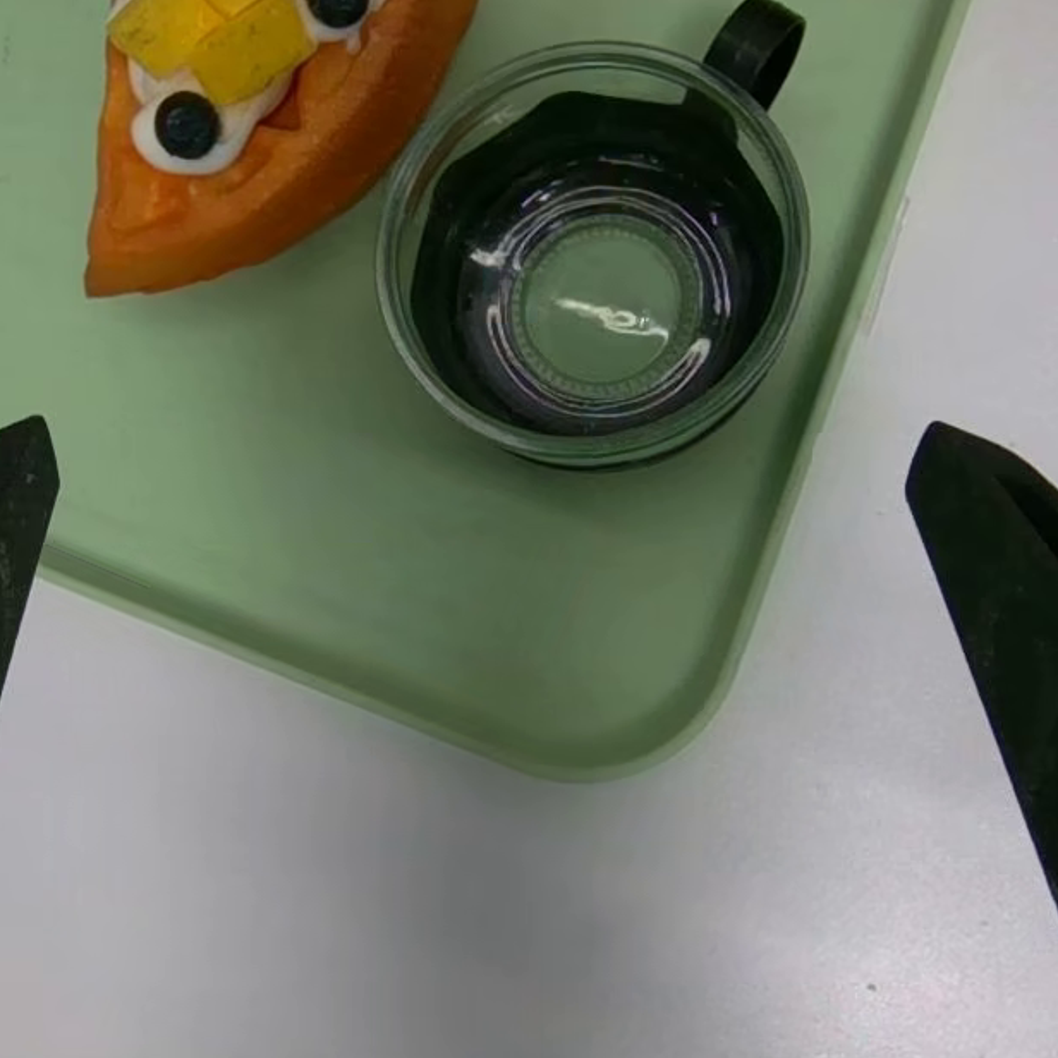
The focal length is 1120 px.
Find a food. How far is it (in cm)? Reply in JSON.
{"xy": [284, 31], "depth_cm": 21.8}
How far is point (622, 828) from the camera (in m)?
0.243
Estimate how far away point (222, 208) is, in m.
0.235
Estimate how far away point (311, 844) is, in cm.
26.1
